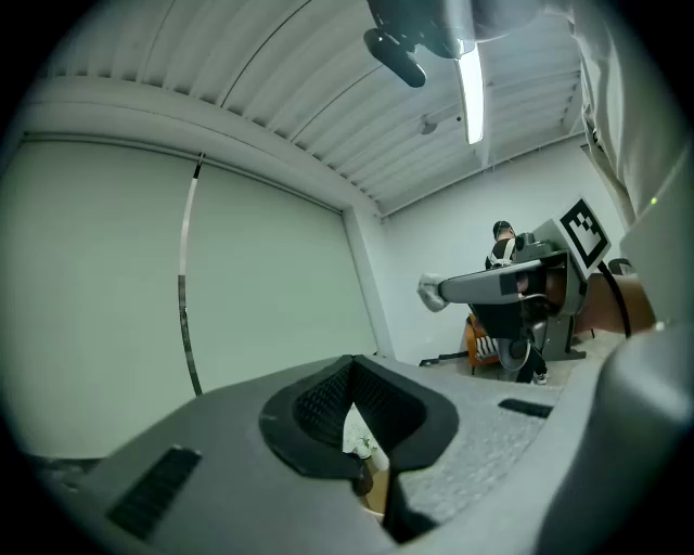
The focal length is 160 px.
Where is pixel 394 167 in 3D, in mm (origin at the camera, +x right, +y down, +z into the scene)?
(677, -1588, 2093)

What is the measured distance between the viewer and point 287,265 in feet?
4.487

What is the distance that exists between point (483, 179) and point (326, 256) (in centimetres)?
297.4

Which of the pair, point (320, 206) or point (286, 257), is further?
point (320, 206)

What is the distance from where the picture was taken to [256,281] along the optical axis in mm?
1104

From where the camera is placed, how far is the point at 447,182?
2283mm

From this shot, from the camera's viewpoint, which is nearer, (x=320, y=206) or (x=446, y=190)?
(x=320, y=206)

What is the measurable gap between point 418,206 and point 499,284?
10.441ft

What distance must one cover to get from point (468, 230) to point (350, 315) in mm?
2359

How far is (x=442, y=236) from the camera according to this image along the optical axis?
2.535 metres

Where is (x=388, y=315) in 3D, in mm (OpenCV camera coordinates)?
(524, 517, 2032)

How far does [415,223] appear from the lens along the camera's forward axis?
9.172 feet

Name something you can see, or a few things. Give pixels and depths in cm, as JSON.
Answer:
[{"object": "white tuft", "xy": [433, 291], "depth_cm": 17.4}]

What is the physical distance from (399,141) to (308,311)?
223.2 cm

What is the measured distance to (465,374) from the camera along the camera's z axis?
5.700 feet

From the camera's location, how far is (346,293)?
6.106 feet

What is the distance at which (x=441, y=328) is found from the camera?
248.8 cm
